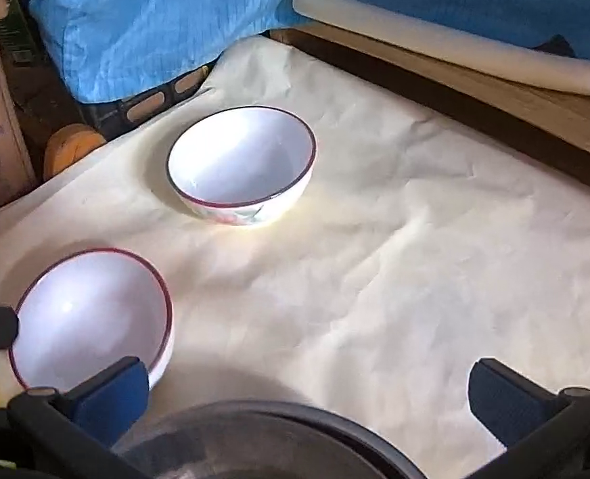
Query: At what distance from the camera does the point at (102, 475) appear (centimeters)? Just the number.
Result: 6.3
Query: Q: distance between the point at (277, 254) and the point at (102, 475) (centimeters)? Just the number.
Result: 21.6
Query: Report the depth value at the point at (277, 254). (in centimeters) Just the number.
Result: 27.7
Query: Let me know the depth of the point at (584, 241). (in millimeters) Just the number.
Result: 255
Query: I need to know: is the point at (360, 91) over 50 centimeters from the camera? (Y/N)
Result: N.
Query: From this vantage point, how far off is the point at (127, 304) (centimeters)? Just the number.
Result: 25.7
